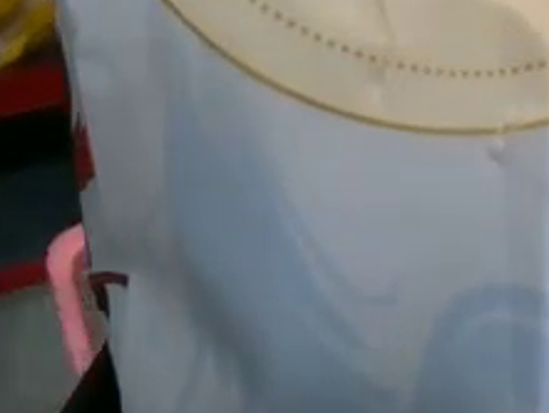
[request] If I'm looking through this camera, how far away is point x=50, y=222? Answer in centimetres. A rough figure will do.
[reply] 110
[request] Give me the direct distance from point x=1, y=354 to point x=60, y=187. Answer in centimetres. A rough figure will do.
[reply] 24
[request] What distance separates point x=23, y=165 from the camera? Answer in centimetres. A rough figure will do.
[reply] 111
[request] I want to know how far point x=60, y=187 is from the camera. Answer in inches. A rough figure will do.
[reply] 44
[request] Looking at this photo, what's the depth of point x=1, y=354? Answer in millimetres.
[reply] 1132
